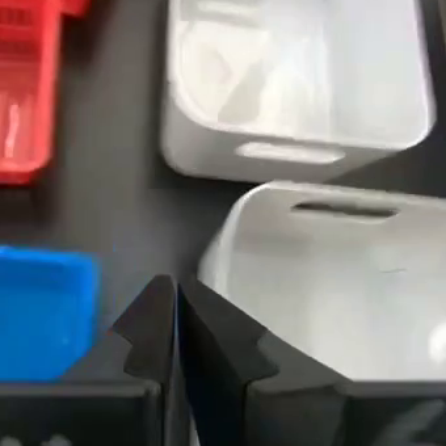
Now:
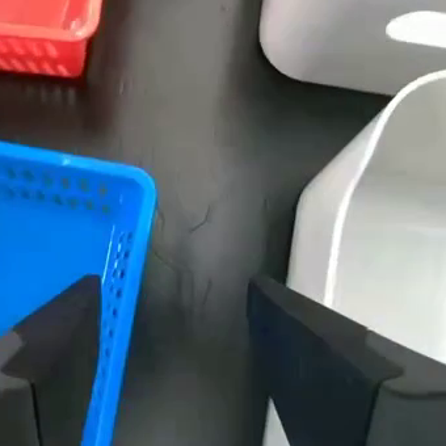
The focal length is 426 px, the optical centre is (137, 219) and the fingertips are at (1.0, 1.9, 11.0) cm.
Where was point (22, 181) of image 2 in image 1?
out of view
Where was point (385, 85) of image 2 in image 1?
[249, 178]
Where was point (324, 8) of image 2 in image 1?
[197, 141]
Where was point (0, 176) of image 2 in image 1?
out of view
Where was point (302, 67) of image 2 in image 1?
[194, 169]
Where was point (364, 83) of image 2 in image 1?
[235, 177]
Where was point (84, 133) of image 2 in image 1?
[35, 224]
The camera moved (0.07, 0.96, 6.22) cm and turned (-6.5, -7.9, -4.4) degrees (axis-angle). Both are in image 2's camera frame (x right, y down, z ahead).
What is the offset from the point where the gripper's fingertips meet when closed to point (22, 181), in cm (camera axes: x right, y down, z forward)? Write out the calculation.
In image 1: out of view, so can't triangulate
Estimated depth ~ 16.7 cm
Right of the camera = (x - centre x) * depth / focal length = (22 - 137) * 16.7 / 426 = -4.5 cm
Down from the camera = (y - centre y) * depth / focal length = (181 - 219) * 16.7 / 426 = -1.5 cm
From the fingertips = (right, down, depth) - fingertips = (-4.5, -1.5, 16.7) - (1.0, 1.9, 11.0) = (-5.5, -3.4, 5.7) cm
Is that point where the fingertips would close? no
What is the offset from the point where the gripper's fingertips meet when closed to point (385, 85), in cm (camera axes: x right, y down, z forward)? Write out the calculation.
In image 1: (249, 178)
Lens distortion: small
With the camera's turn undone = (249, 178) rotated by (6.5, 7.9, 4.4) degrees = (322, 137)
Shift in x = 322 - 385 = -63 px
Pixels from centre = 322 - 137 = 185 px
Depth = (focal length * move right - pixels from centre * move ahead) / shift = (426 * 0.07 - 185 * 6.22) / (-63) = (29.82 - 1150.7) / (-63) = -1120.88 / (-63) = 17.8 cm
Right of the camera = (x - centre x) * depth / focal length = (385 - 137) * 17.8 / 426 = 10.4 cm
Down from the camera = (y - centre y) * depth / focal length = (85 - 219) * 17.8 / 426 = -5.6 cm
From the fingertips = (right, down, depth) - fingertips = (10.4, -5.6, 17.8) - (1.0, 1.9, 11.0) = (9.4, -7.5, 6.8) cm
Is that point where the fingertips would close? no
